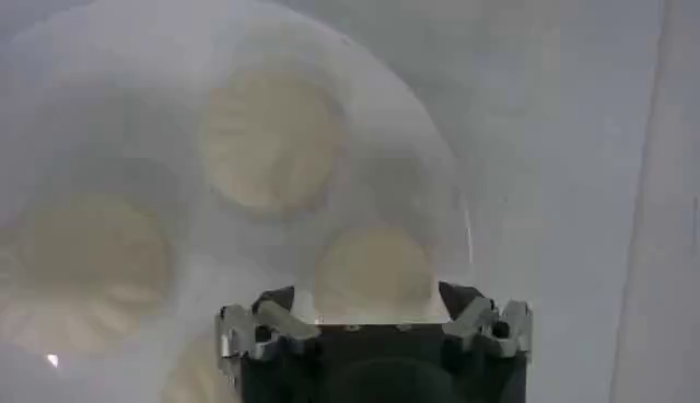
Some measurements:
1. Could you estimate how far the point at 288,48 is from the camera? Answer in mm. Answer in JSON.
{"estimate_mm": 210}
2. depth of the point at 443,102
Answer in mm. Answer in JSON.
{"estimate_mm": 261}
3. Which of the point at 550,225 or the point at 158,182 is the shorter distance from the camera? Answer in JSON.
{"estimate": "point at 158,182"}
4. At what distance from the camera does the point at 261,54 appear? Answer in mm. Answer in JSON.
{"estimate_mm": 208}
